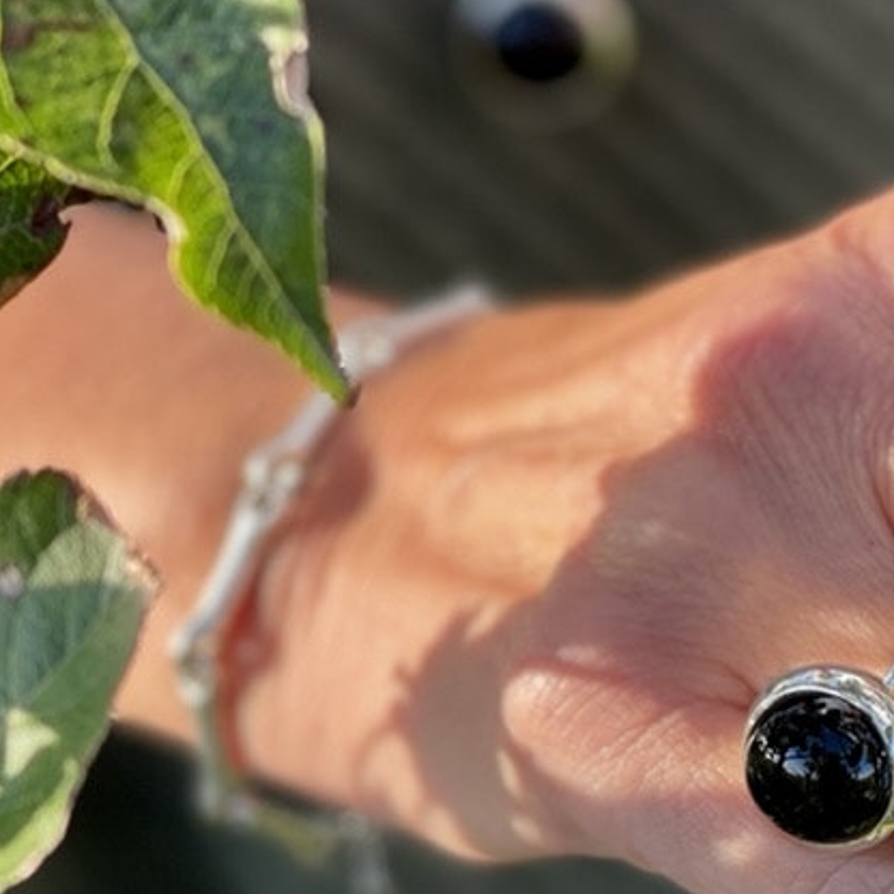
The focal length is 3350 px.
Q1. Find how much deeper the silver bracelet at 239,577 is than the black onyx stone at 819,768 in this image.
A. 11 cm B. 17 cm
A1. A

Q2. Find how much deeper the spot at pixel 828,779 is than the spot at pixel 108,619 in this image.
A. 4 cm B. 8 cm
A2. A

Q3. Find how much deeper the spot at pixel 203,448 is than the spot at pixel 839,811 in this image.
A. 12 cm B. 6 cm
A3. A

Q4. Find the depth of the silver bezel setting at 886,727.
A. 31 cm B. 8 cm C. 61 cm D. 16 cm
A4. A

